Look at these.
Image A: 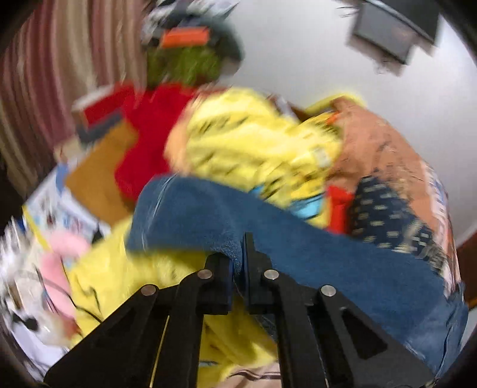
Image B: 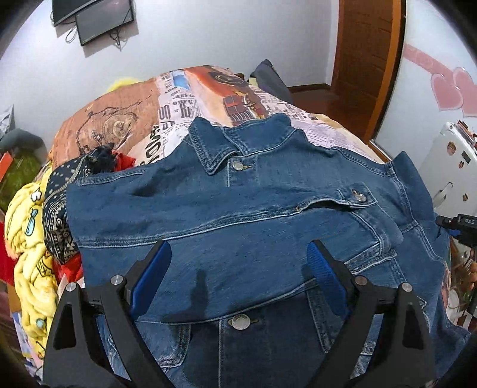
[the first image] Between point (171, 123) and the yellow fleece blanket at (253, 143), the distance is 13 cm.
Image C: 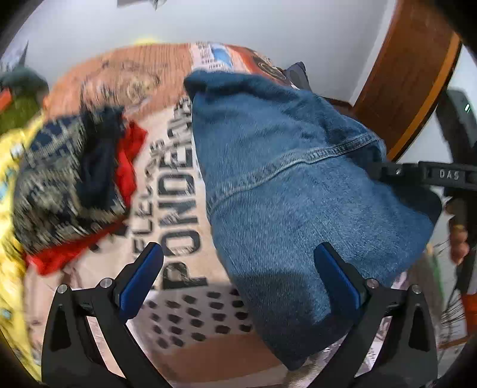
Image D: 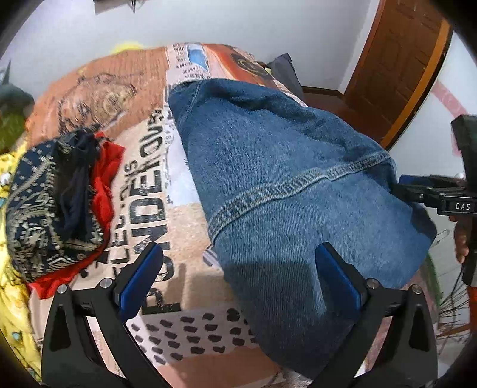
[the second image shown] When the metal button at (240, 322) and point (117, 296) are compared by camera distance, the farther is the metal button at (240, 322).
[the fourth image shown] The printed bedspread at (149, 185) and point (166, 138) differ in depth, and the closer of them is the printed bedspread at (149, 185).
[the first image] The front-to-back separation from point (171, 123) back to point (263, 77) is 90 cm.
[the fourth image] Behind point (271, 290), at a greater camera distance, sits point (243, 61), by 38 cm.
